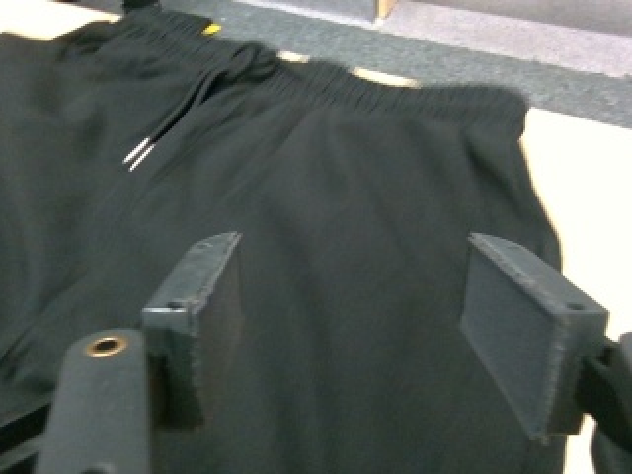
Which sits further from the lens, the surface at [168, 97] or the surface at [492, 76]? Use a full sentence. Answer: Given the surface at [492, 76] and the surface at [168, 97], the farther one from the lens is the surface at [492, 76].
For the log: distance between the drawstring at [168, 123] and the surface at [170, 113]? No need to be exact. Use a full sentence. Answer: The estimated distance from the surface at [170, 113] to the drawstring at [168, 123] is 10 mm.
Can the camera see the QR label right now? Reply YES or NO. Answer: NO.
